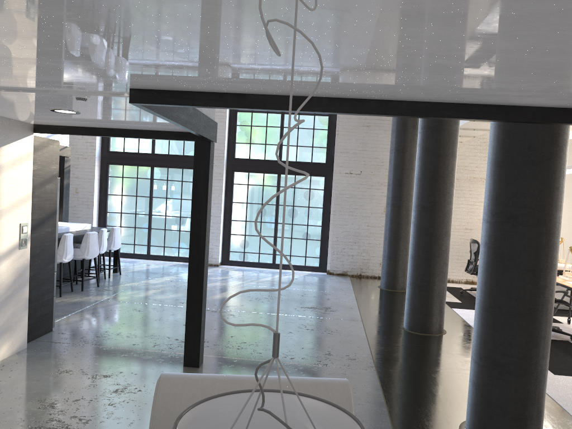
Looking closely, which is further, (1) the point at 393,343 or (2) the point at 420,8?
(1) the point at 393,343

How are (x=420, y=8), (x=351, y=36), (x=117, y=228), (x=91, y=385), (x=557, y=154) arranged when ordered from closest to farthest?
(x=420, y=8) → (x=351, y=36) → (x=557, y=154) → (x=91, y=385) → (x=117, y=228)

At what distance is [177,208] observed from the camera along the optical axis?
38.4ft

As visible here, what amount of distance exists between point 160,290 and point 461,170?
22.4 ft

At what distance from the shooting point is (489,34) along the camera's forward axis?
159 cm

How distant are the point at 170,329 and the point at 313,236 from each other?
5.87 meters

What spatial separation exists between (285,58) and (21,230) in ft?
12.9

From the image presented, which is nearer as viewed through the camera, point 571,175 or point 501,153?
point 501,153

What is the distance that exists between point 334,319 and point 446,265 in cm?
172

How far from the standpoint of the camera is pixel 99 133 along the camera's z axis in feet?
16.1

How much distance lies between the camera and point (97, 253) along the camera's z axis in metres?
8.17

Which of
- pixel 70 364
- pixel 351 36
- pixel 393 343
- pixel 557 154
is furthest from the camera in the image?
pixel 393 343

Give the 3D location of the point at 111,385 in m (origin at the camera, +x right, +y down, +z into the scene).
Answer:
(-1.50, 1.41, 4.27)

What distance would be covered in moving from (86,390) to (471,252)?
306 inches

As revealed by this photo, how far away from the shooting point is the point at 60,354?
4948mm

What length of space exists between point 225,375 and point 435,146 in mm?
4822

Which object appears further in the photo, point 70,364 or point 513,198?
point 70,364

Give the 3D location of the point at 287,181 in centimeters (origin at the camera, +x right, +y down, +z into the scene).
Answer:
(5, -95, 1145)

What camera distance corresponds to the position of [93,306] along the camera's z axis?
695 centimetres

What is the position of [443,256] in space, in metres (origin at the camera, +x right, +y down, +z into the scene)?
(2.07, 0.46, 6.53)

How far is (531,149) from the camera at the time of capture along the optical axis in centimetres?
338

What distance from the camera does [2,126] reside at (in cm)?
450

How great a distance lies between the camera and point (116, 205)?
11820 millimetres
